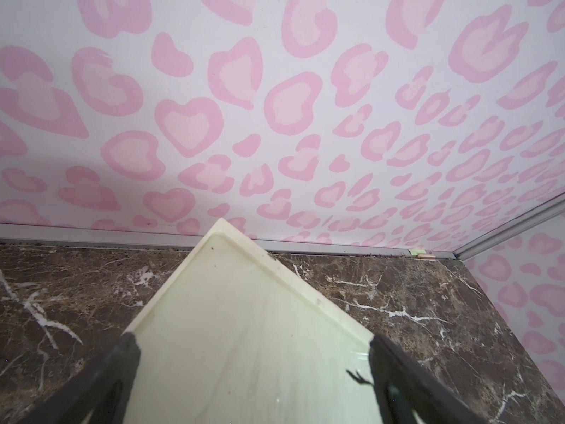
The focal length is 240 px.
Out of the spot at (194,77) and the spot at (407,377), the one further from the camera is the spot at (194,77).
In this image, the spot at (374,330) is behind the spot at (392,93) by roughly 15.1 cm.
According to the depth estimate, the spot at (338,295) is 46.5 cm from the camera.
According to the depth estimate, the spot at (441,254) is 78.1 cm from the camera.
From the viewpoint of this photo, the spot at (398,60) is 28.0 cm away.
